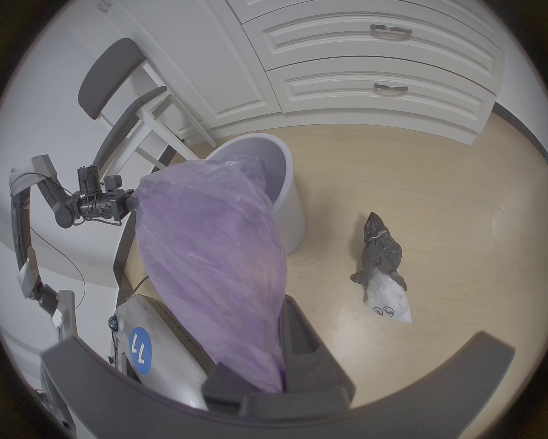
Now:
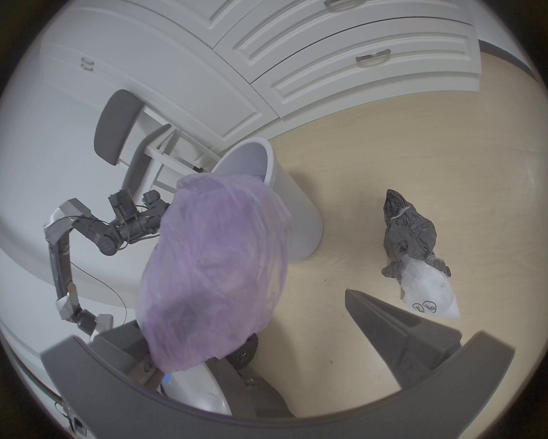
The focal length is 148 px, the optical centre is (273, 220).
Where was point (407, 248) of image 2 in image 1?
[379, 264]
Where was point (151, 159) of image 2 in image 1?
[140, 122]
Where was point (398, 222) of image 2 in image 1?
[375, 242]
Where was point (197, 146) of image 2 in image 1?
[187, 116]
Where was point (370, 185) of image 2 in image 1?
[354, 201]
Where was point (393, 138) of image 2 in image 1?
[383, 165]
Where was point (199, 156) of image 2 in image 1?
[185, 126]
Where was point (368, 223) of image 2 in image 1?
[346, 234]
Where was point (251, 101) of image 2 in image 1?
[260, 88]
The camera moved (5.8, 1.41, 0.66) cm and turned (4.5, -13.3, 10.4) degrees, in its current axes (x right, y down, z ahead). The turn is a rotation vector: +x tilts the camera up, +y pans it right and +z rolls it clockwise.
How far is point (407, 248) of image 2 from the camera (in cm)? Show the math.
Match in image 1: (379, 264)
Lens distortion: too large to triangulate
Depth: about 15.4 cm
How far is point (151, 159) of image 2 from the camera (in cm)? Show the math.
Match in image 1: (140, 122)
Lens distortion: too large to triangulate
Depth: about 37.1 cm
